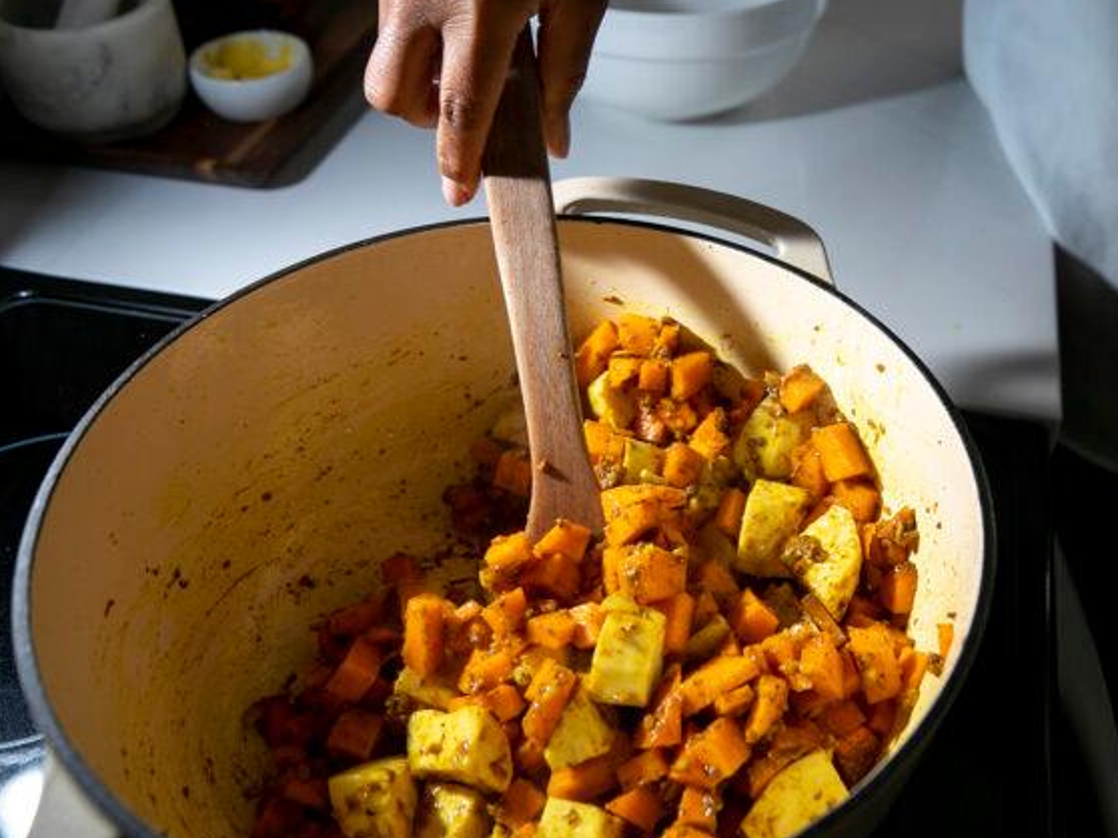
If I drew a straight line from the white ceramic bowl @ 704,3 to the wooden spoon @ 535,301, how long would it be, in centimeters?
roughly 45 centimeters
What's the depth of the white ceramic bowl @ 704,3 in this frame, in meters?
Somewhere near 0.97 meters.
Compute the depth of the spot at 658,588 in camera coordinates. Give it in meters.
Roughly 0.58 meters.
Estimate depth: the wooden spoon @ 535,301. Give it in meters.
I'd estimate 0.59 meters.
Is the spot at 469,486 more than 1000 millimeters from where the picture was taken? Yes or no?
No.
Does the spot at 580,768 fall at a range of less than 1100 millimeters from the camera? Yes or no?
Yes.
